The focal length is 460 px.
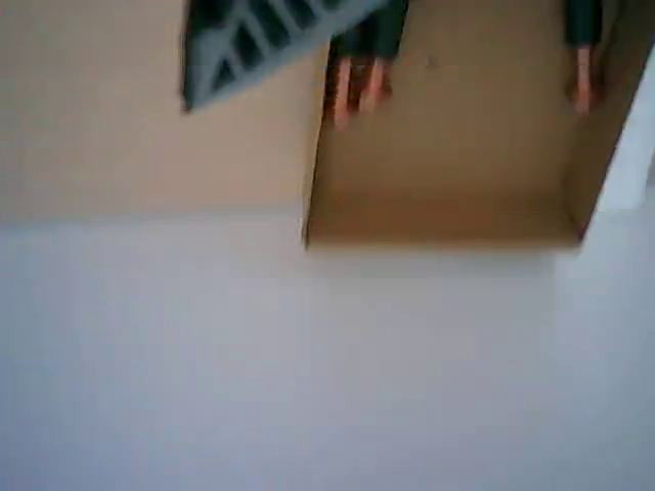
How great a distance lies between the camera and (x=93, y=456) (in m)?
0.412

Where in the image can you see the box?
[440, 219]

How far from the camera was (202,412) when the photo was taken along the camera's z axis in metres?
0.434

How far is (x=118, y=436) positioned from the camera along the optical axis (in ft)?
1.388
